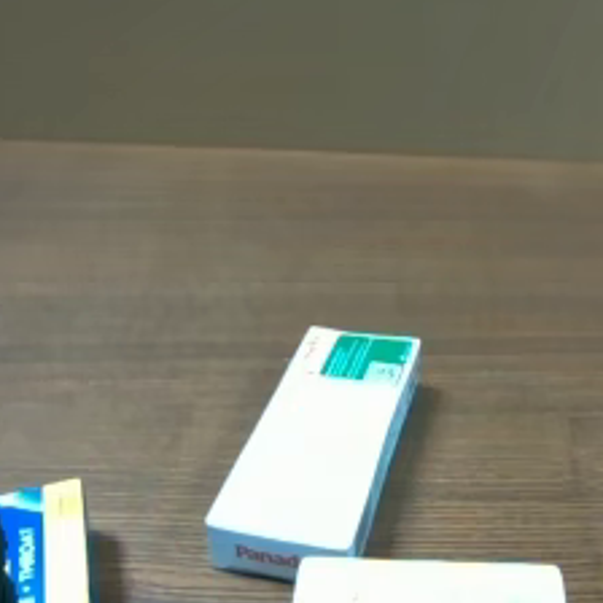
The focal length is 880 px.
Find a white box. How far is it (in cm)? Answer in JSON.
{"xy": [300, 496], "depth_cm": 30.1}
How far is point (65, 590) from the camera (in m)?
0.259
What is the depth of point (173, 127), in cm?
60.9
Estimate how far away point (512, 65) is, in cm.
59.2
